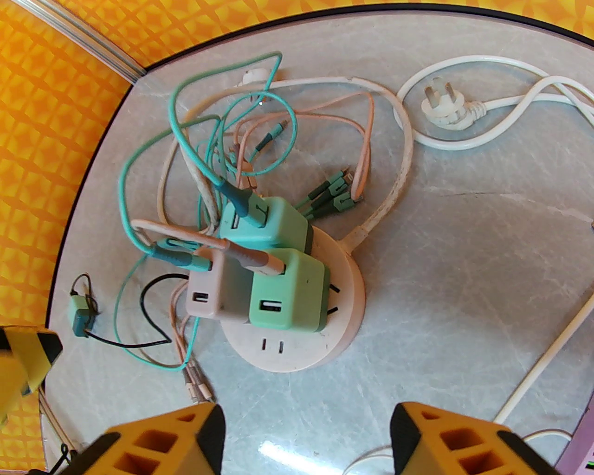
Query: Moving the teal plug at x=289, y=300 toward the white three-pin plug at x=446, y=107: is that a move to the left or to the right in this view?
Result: right
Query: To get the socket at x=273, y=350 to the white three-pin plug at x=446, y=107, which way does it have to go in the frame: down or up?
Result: up
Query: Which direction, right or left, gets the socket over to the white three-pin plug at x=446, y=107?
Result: right
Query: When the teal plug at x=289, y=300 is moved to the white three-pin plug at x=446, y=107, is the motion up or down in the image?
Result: up
